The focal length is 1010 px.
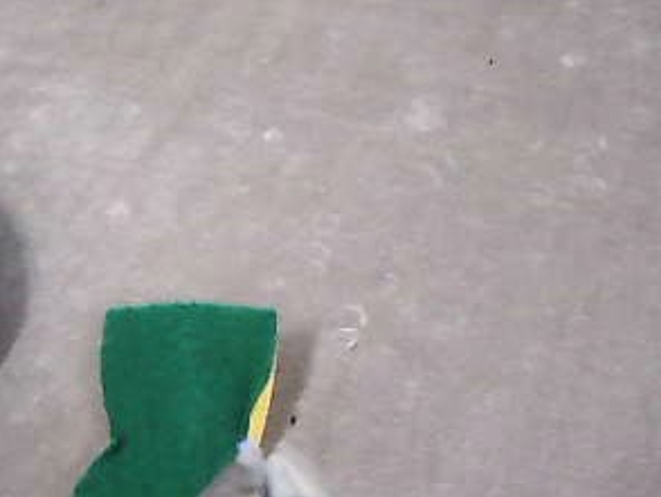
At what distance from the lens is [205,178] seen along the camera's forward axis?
485 millimetres

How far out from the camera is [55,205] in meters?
0.48

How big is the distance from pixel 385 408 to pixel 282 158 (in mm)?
152

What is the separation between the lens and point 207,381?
1.186ft

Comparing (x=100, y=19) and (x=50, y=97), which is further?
(x=100, y=19)

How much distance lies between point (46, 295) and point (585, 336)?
22.9 cm

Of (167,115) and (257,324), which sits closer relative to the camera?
(257,324)

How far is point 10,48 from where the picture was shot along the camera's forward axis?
0.56 m

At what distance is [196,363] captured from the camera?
1.200 feet

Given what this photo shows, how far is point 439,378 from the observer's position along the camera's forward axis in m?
0.40

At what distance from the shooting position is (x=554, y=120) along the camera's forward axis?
505mm

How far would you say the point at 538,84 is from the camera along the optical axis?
20.66 inches

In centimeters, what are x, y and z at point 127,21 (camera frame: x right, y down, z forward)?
(-11.6, -12.9, 57.6)

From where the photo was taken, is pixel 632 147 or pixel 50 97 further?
pixel 50 97

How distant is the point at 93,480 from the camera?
1.116ft

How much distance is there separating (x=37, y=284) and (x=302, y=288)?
118 millimetres

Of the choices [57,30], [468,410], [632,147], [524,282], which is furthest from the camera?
[57,30]

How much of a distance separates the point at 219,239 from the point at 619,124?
0.664ft

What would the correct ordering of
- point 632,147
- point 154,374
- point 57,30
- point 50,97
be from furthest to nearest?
point 57,30, point 50,97, point 632,147, point 154,374

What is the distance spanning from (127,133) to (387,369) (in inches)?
7.67

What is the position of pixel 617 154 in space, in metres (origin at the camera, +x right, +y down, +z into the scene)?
(0.134, -0.044, 0.488)

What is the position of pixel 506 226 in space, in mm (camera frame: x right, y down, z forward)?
(78, -10, 458)

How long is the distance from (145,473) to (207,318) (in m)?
0.07
